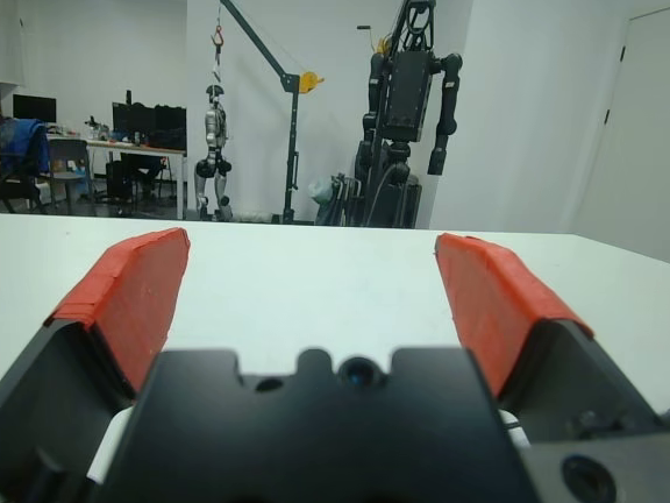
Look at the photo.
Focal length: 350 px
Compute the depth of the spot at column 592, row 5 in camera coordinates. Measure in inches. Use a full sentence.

The spot at column 592, row 5 lies at roughly 89.0 inches from the camera.

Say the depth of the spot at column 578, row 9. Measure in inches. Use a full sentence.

The distance between the lens and the spot at column 578, row 9 is 88.7 inches.

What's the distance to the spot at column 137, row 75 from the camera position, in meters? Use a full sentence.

In this image, the depth of the spot at column 137, row 75 is roughly 3.600 meters.

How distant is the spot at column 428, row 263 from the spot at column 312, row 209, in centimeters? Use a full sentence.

Measured point to point, the spot at column 312, row 209 and the spot at column 428, row 263 are 231.3 centimeters apart.

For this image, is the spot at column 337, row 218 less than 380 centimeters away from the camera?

Yes

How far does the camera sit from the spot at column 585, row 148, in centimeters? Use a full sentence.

Measured from the camera, the spot at column 585, row 148 is 245.9 centimeters away.

